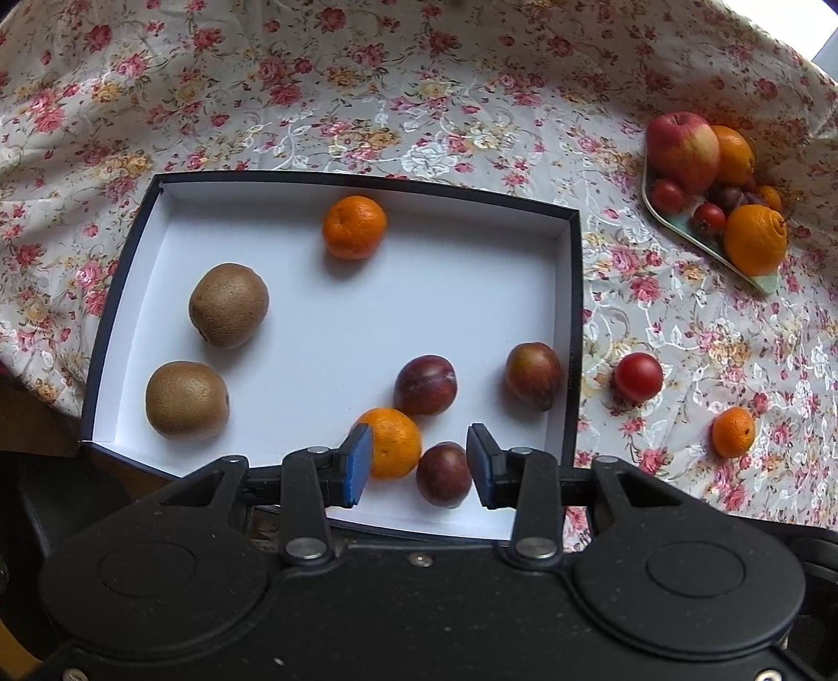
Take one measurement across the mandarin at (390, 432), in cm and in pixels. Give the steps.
Real size: about 4.1 cm
Edge pixels: (385, 407), (401, 478)
Size in the image = sqrt((401 - 385)^2 + (478 - 407)^2) = 73 px
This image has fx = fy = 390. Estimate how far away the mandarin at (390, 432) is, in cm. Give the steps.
Depth = focal length * real size / size in the image = 390 * 4.1 / 73 = 21.9 cm
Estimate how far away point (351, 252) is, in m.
0.241
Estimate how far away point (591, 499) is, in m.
0.089
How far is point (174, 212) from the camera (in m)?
0.265
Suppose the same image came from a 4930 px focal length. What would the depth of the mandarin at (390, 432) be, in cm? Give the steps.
Depth = focal length * real size / size in the image = 4930 * 4.1 / 73 = 276.9 cm
